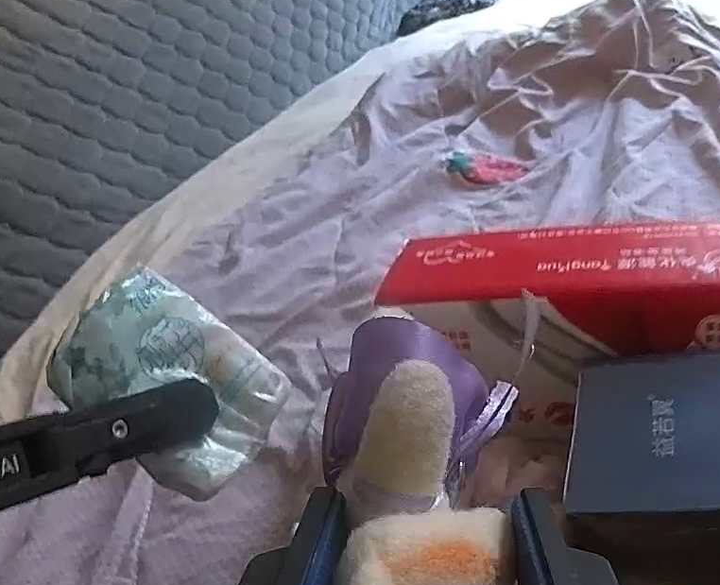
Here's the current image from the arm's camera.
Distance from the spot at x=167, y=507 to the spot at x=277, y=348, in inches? 5 in
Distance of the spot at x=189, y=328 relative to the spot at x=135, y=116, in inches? 25 in
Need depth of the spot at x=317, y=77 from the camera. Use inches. 41 in
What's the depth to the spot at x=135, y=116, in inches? 28 in
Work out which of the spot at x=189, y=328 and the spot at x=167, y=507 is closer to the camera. the spot at x=189, y=328
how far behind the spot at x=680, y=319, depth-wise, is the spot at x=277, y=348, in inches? 7 in
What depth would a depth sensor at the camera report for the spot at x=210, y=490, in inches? 7 in
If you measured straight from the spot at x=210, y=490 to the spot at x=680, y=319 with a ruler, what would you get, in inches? 7 in
